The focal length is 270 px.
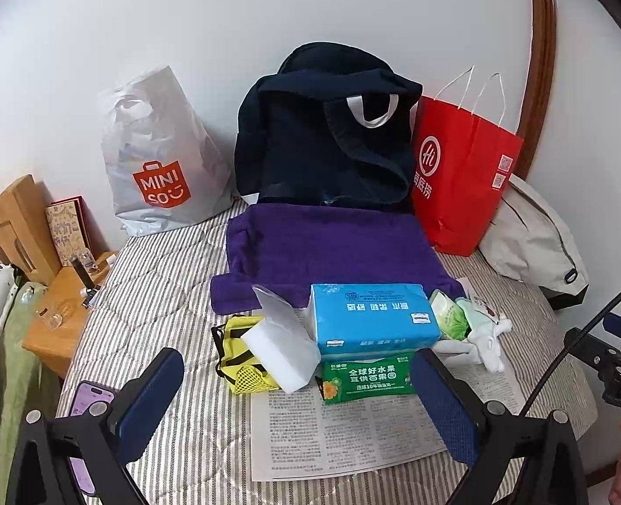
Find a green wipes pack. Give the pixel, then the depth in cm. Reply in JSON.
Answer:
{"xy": [368, 378], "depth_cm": 29.2}

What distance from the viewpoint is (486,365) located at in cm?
26.0

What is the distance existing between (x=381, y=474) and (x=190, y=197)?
0.510m

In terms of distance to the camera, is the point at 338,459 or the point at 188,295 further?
the point at 188,295

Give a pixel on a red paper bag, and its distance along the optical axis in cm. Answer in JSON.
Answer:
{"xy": [464, 173], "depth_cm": 39.7}

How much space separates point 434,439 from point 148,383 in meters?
0.308

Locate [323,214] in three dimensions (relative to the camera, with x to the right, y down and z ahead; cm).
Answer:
(2.6, -7.3, 51.7)

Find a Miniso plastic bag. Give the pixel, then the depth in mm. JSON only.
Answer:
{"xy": [160, 160], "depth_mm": 364}

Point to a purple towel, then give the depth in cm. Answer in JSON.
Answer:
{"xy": [327, 248], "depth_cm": 47.6}

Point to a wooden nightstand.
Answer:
(59,343)

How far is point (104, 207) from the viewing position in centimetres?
59.9

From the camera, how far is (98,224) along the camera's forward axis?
62.6 centimetres

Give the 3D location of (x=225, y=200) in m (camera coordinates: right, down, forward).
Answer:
(-0.178, -0.111, 0.545)

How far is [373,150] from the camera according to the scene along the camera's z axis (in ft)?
1.689

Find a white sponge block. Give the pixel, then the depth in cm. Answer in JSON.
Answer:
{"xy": [282, 345], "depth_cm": 25.7}

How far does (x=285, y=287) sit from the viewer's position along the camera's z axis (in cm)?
36.0

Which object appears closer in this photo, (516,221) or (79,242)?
(516,221)

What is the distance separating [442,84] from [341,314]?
0.589m

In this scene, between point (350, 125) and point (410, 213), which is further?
point (410, 213)

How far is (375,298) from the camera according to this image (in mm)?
322

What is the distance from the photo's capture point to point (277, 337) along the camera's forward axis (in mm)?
258

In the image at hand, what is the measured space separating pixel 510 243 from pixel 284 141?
51.2 cm

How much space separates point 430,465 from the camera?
21.0 centimetres
